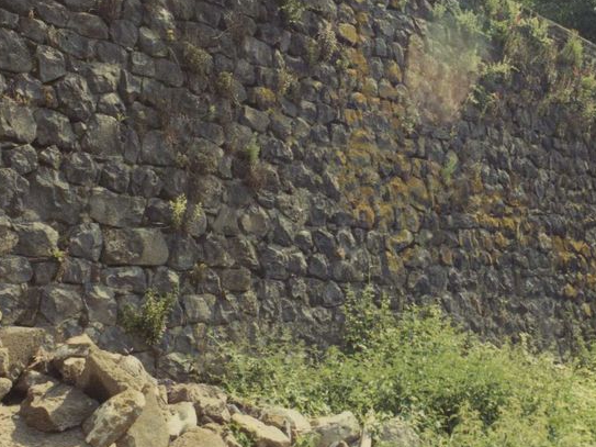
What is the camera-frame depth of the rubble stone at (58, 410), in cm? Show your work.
Edges: (20, 407), (97, 407)
Physical size parallel to the image plane: about 36.3 cm
Size in pixels = 97 - 20 = 77 px
Focal length: about 930 px
Depth = focal length * physical size / size in pixels = 930 * 36.3 / 77 = 438.4 cm
